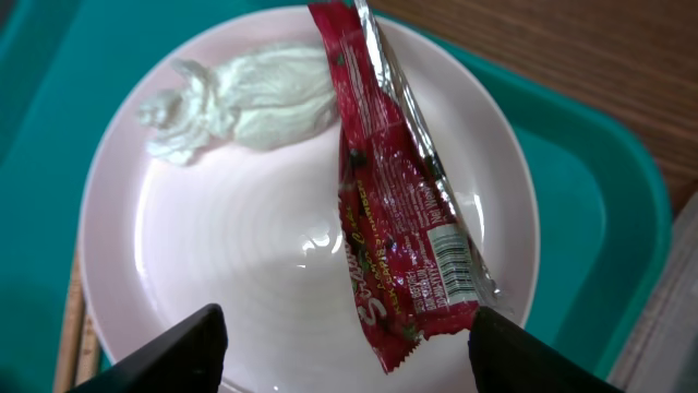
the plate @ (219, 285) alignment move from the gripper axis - 6 centimetres left, 3 centimetres down.
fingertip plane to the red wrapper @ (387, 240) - 5 centimetres.
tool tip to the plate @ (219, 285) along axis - 6 centimetres.
